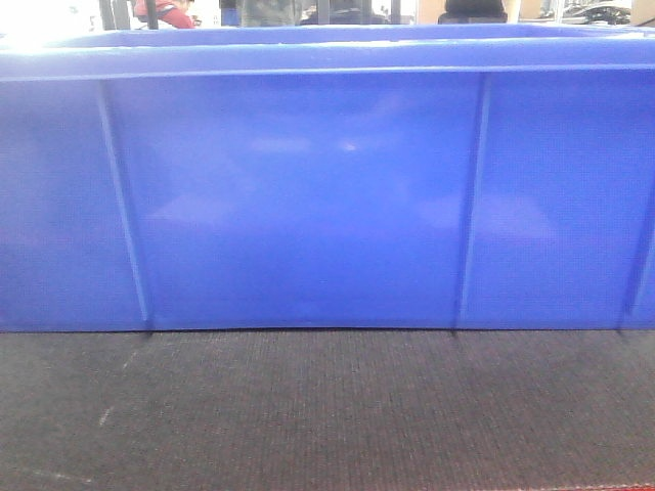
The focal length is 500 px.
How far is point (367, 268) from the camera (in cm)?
29.9
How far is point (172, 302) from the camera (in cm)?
31.4
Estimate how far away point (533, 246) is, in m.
0.29
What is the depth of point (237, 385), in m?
0.28
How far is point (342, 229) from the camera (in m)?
0.29
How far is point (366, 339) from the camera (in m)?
0.32
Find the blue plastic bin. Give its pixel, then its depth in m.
(405, 176), 0.274 m
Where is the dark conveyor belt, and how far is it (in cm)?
(246, 407), 26.2 cm
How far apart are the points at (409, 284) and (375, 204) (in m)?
0.06
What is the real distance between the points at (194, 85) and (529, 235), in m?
0.20
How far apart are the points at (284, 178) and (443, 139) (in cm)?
8.8
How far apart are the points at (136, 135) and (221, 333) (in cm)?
13.2
